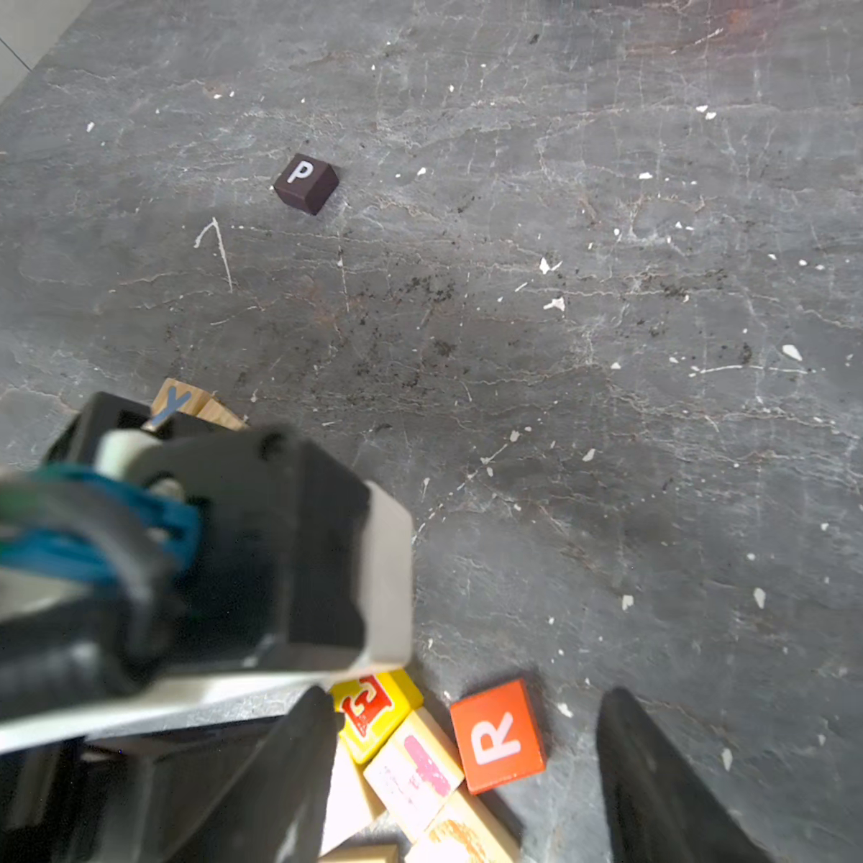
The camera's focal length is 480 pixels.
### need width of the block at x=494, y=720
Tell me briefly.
The breadth of the block at x=494, y=720 is about 3.1 centimetres.

